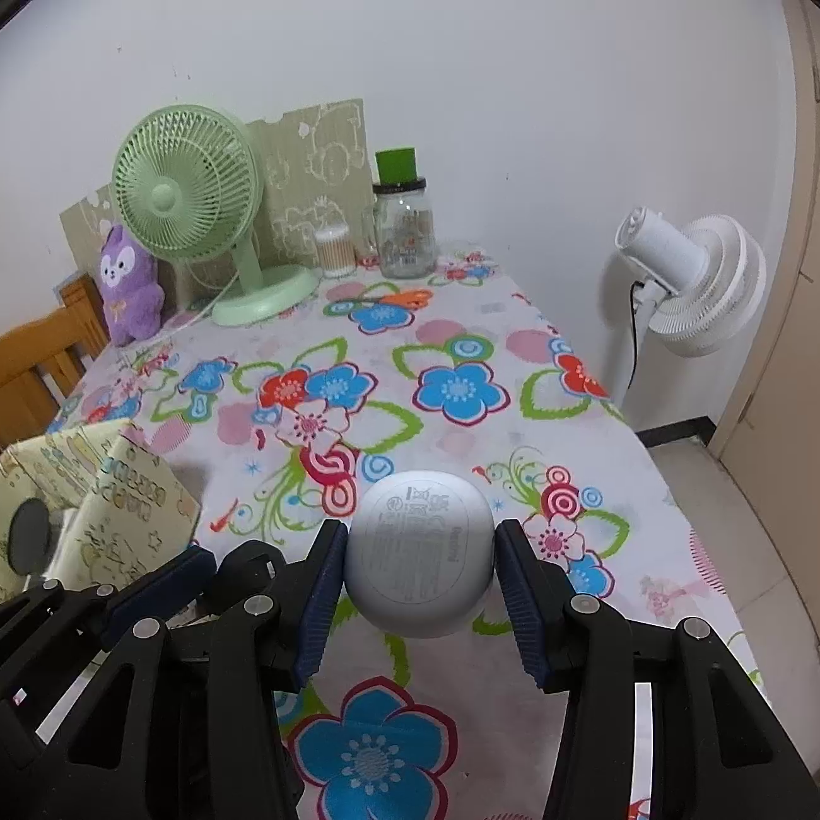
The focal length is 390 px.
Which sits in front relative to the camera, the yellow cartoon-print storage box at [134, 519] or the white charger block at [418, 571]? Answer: the white charger block
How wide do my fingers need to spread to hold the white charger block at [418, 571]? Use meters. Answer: approx. 0.042 m
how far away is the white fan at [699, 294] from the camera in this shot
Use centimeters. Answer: approx. 48.6 cm
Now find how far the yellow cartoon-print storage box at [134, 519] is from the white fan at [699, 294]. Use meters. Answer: approx. 0.750 m
